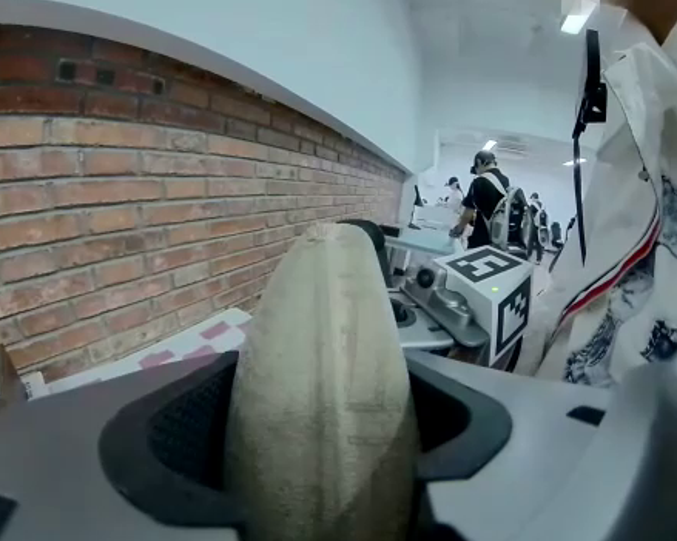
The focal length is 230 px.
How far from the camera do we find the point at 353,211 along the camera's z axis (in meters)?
1.517

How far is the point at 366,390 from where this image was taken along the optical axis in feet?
0.266

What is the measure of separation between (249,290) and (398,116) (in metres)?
1.627

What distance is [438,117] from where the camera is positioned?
243.4 centimetres

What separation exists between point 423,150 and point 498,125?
3.296ft

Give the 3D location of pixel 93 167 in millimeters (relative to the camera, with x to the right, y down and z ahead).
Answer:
(-456, -182, 267)

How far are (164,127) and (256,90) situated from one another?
283mm

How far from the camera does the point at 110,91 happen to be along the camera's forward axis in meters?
0.235

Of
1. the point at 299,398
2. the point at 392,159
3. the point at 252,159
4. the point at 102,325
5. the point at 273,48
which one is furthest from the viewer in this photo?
the point at 392,159

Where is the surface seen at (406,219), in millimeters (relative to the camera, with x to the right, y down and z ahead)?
(868, -629, 2879)

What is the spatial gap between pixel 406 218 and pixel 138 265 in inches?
112.79

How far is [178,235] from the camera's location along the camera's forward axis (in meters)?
0.489

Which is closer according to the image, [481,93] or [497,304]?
[497,304]

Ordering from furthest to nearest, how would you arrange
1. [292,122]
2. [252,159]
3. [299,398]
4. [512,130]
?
1. [512,130]
2. [292,122]
3. [252,159]
4. [299,398]

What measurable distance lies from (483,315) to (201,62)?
63.1 centimetres

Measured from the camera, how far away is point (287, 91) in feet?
1.690

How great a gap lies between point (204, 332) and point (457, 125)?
10.515 ft

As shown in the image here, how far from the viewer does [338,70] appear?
676 millimetres

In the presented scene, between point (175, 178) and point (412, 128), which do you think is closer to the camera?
point (175, 178)

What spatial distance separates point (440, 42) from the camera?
5.906 feet

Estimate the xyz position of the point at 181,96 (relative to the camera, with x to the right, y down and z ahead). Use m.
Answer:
(-0.355, -0.397, 0.370)

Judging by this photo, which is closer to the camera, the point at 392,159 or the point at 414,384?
the point at 414,384

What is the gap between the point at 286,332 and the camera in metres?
0.085
